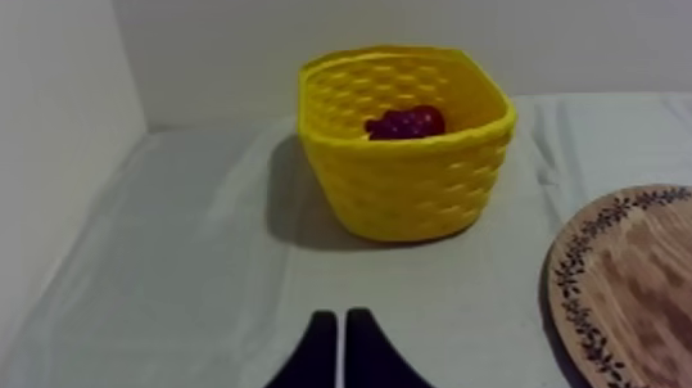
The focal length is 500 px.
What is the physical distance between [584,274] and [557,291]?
35 millimetres

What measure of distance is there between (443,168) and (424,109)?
0.190 meters

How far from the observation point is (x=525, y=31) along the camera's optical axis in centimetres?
63.4

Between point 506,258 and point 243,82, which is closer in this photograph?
point 506,258

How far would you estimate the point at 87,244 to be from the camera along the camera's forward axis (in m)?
0.511

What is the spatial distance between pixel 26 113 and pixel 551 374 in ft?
1.795

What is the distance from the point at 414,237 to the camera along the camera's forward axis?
0.444 m

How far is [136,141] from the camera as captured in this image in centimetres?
69.9

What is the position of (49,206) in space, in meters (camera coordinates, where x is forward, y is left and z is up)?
(0.482, 0.329, -0.011)

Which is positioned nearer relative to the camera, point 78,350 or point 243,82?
point 78,350

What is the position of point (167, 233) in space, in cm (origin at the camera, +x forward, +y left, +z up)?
(50.9, 19.1, -4.1)

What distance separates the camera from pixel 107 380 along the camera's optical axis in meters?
0.351

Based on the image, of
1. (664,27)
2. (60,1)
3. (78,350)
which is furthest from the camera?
(664,27)

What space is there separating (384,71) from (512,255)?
0.270 metres

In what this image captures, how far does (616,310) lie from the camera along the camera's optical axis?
13.53 inches

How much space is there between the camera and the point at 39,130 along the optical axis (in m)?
0.468

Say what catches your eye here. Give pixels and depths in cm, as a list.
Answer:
- pale wall (1, 161): 40.6 cm
- basket (410, 186): 40.3 cm
- grapes (406, 123): 52.7 cm
- board (668, 303): 33.9 cm

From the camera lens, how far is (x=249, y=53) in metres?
0.666
